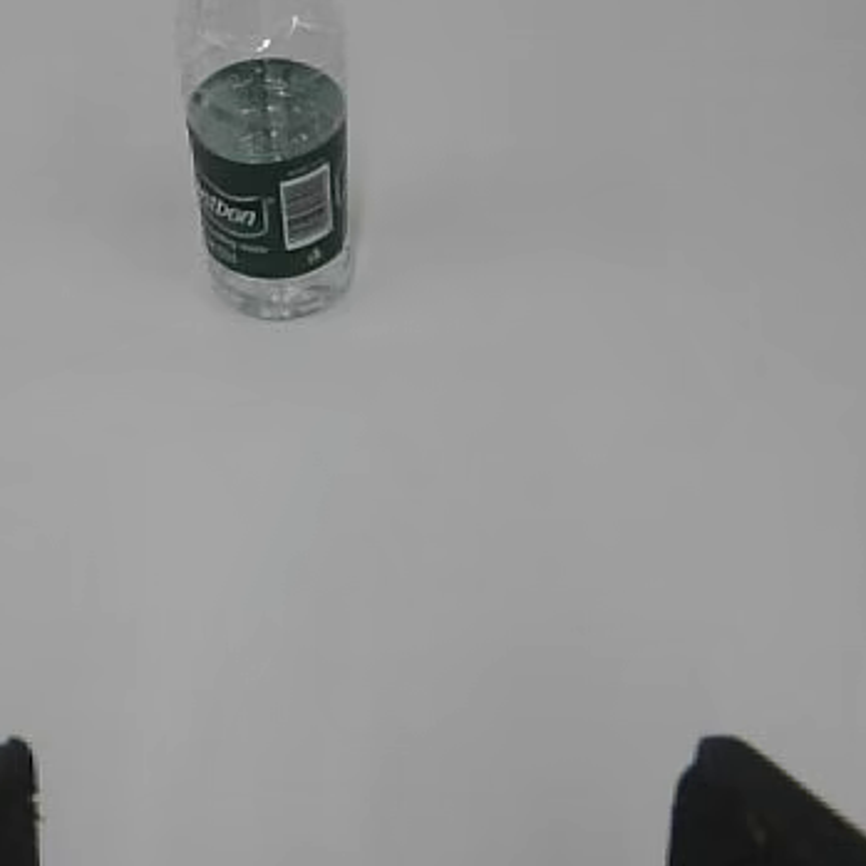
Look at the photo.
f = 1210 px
Q: Say the depth of the bottle at (259, 35).
Options: 40.2 centimetres | 24.6 centimetres | 15.1 centimetres
A: 40.2 centimetres
Q: How far do the fingertips need to slide left or right to match up with the bottle at (259, 35)?
Options: 2.1 centimetres right | 2.1 centimetres left
A: 2.1 centimetres left
Q: What lateral offset separates the green label at (276, 224) from the gripper's fingertips?
A: 1.8 centimetres left
Q: How far does the TCP still need to travel forward to reach the level of the green label at (276, 224)?
Options: 16.3 centimetres | 7.5 centimetres | 35.5 centimetres
A: 35.5 centimetres
